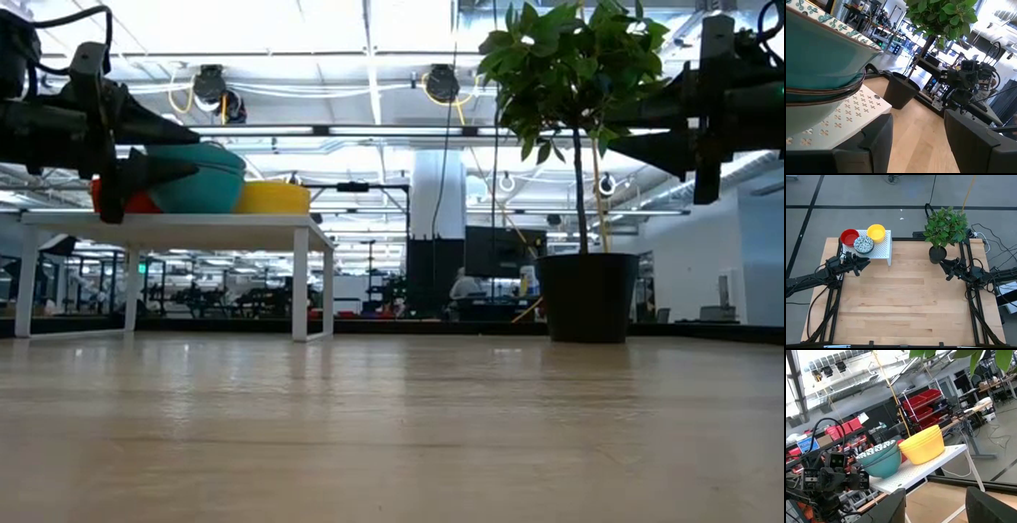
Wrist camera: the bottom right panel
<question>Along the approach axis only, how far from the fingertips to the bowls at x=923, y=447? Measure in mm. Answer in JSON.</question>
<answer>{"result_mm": 379}</answer>
